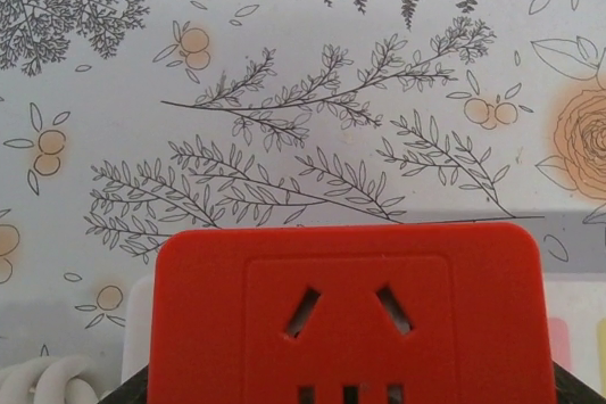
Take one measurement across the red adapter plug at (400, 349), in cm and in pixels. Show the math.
Actual size ~ 5.7 cm
Edges: (151, 349), (548, 349)
Size in pixels = 548 - 151 = 397 px
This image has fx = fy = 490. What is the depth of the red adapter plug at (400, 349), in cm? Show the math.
Distance from the camera = focal length * actual size / size in pixels = 490 * 5.7 / 397 = 7.0 cm
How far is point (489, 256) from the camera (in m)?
0.074
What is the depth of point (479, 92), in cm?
17.6
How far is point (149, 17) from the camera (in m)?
0.179
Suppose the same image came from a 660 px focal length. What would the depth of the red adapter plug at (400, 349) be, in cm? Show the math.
Distance from the camera = focal length * actual size / size in pixels = 660 * 5.7 / 397 = 9.5 cm
